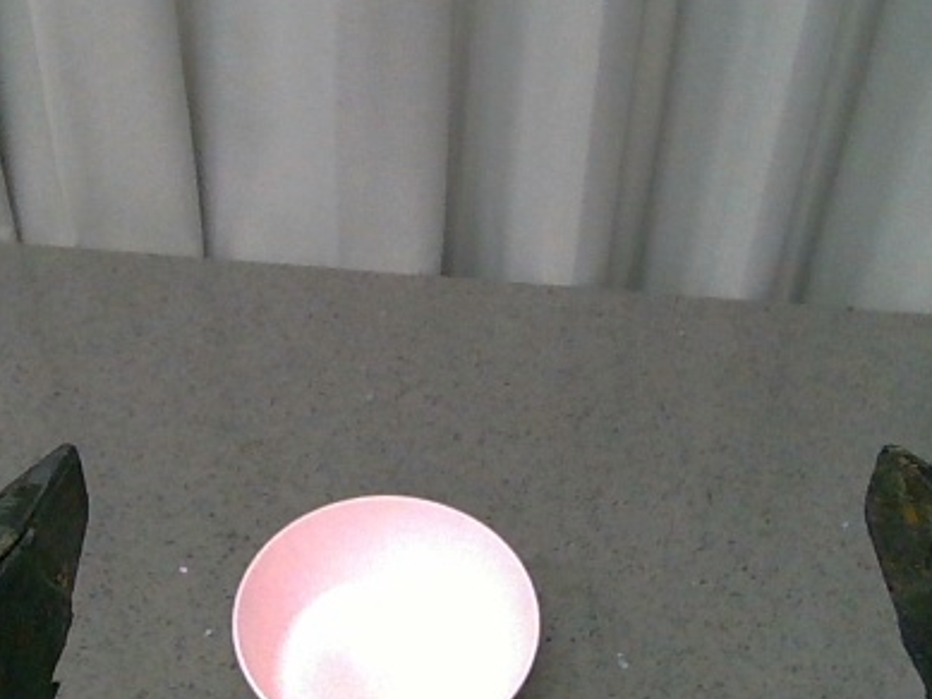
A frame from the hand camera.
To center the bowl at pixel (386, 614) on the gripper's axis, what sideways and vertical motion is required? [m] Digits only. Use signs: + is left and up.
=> (+0.006, -0.283)
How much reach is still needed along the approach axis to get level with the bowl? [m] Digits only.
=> 0.213
